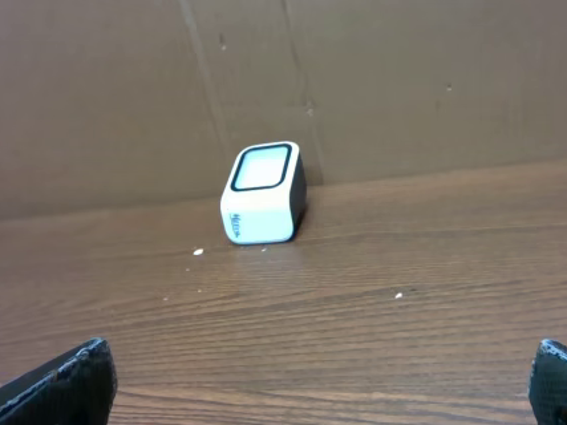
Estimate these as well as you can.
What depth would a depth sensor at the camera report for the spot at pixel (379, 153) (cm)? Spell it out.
sixty-two centimetres
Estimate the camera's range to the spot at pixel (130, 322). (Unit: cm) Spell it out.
forty-six centimetres
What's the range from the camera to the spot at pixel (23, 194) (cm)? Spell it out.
eighty-seven centimetres
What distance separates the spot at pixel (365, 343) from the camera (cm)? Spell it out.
thirty-five centimetres
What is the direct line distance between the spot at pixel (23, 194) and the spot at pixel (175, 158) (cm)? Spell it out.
thirty-six centimetres
